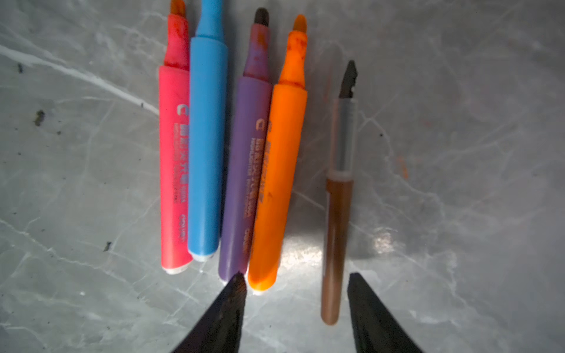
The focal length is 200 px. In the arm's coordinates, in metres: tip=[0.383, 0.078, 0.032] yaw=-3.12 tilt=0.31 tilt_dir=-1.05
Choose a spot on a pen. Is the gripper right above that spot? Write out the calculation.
Pen: at (289, 92)
Going straight down, the gripper lands at: (298, 259)
Offset right in the picture ≈ -0.002 m
Offset up in the picture ≈ 0.081 m
Picture right, in the arm's axes = (cos(yaw), sin(yaw)) = (cos(-3.12), sin(-3.12)) = (-1.000, -0.022)
Picture up, in the arm's axes = (-sin(yaw), cos(yaw)) = (0.022, -1.000)
Move = offset right * picture right + offset up * picture up = -0.002 * (-1.000, -0.022) + 0.081 * (0.022, -1.000) = (0.004, -0.081) m
Target = tip + move = (0.383, 0.078) + (0.004, -0.081) = (0.387, -0.003) m
Length of the move = sqrt(0.004^2 + (-0.081)^2) = 0.081 m
Lined up (within 0.02 m)? 0.081 >= 0.02, so no
